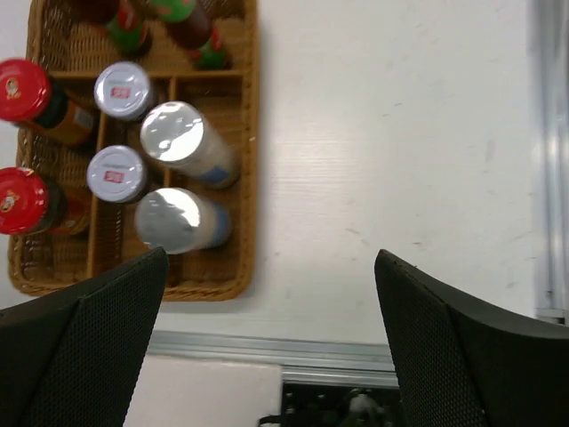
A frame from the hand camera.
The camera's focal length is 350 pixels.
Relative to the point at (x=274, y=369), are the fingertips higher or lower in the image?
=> higher
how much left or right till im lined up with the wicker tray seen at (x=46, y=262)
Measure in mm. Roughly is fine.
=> 305 mm to the left
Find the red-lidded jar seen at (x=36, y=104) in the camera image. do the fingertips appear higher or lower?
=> lower
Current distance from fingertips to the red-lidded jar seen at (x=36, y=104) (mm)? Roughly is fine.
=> about 333 mm
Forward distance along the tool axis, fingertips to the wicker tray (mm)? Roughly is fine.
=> about 155 mm
